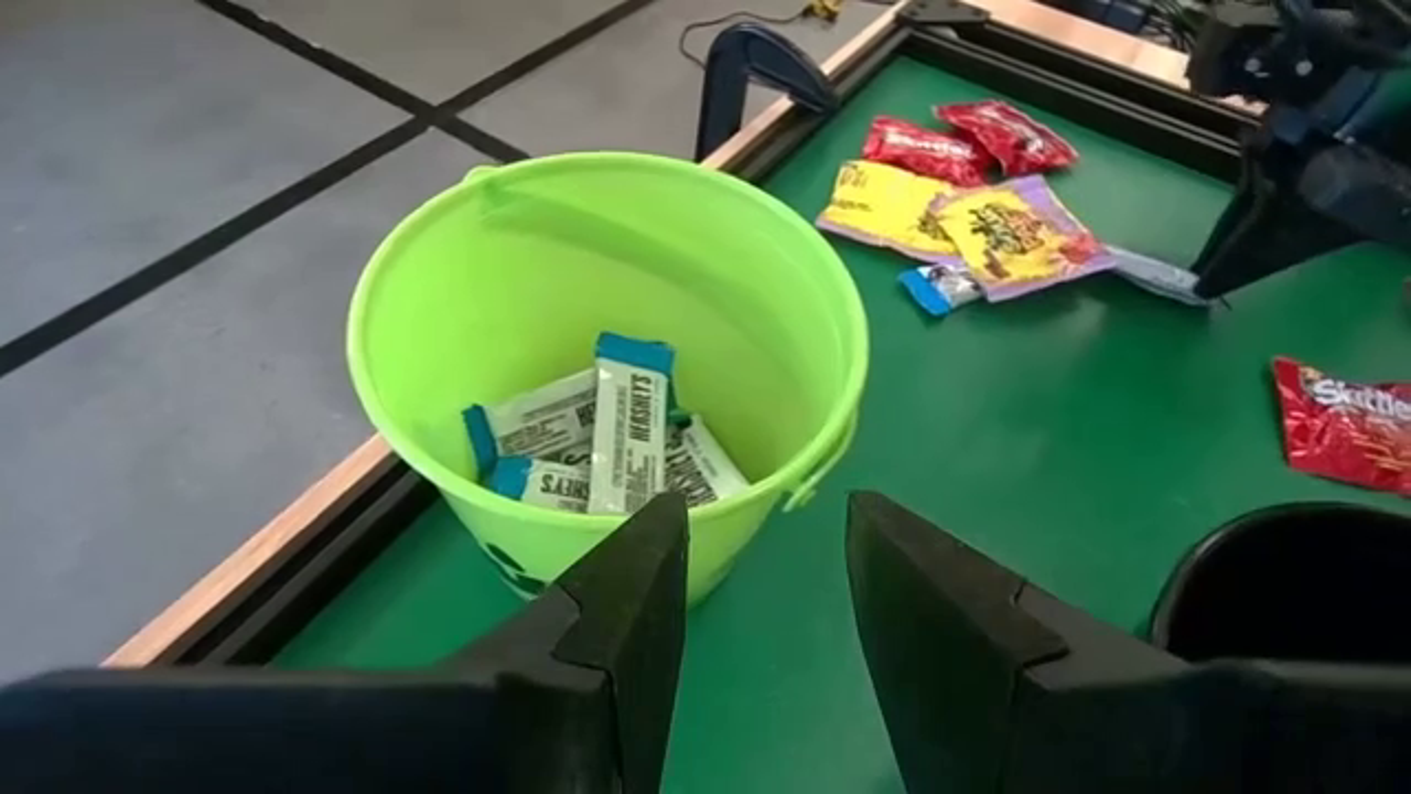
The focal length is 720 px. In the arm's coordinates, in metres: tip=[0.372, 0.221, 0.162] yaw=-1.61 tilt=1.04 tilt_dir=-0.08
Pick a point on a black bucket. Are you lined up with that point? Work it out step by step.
Black bucket: at (1290, 585)
Going straight down, the gripper lands at: (711, 779)
Error right in the picture ≈ 0.159 m
Error up in the picture ≈ 0.032 m
Picture right, in the arm's axes = (cos(yaw), sin(yaw)) = (cos(-1.61), sin(-1.61)) = (-0.039, -0.999)
Picture up, in the arm's axes = (-sin(yaw), cos(yaw)) = (0.999, -0.039)
Move = error right · picture right + error up · picture up = 0.159 · (-0.039, -0.999) + 0.032 · (0.999, -0.039) = (0.026, -0.160) m
Goal = tip + move = (0.372, 0.221) + (0.026, -0.160) = (0.398, 0.061) m
Length of the move = √(0.026² + (-0.160)²) = 0.162 m
Lined up (within 0.02 m)? 0.162 ≥ 0.02, so no
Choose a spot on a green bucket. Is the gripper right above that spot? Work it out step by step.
Green bucket: at (576, 245)
Going straight down, the gripper lands at: (711, 779)
Error right in the picture ≈ -0.055 m
Error up in the picture ≈ 0.161 m
Picture right, in the arm's axes = (cos(yaw), sin(yaw)) = (cos(-1.61), sin(-1.61)) = (-0.039, -0.999)
Picture up, in the arm's axes = (-sin(yaw), cos(yaw)) = (0.999, -0.039)
Move = error right · picture right + error up · picture up = -0.055 · (-0.039, -0.999) + 0.161 · (0.999, -0.039) = (0.163, 0.049) m
Goal = tip + move = (0.372, 0.221) + (0.163, 0.049) = (0.535, 0.270) m
Length of the move = √(0.163² + 0.049²) = 0.170 m
Lined up (within 0.02 m)? 0.170 ≥ 0.02, so no
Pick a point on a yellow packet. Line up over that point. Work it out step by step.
Yellow packet: at (878, 210)
Going straight down, the gripper lands at: (711, 779)
Error right in the picture ≈ 0.097 m
Error up in the picture ≈ 0.296 m
Picture right, in the arm's axes = (cos(yaw), sin(yaw)) = (cos(-1.61), sin(-1.61)) = (-0.039, -0.999)
Picture up, in the arm's axes = (-sin(yaw), cos(yaw)) = (0.999, -0.039)
Move = error right · picture right + error up · picture up = 0.097 · (-0.039, -0.999) + 0.296 · (0.999, -0.039) = (0.292, -0.108) m
Goal = tip + move = (0.372, 0.221) + (0.292, -0.108) = (0.664, 0.113) m
Length of the move = √(0.292² + (-0.108)²) = 0.311 m
Already lined up (within 0.02 m)? 0.311 ≥ 0.02, so no
